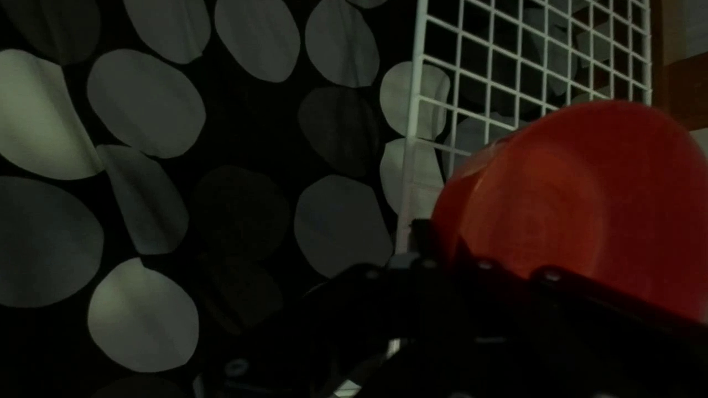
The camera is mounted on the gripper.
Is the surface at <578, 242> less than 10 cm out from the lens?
no

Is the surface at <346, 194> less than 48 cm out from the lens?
yes

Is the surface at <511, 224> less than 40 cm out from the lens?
yes

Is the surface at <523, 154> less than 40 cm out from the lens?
yes

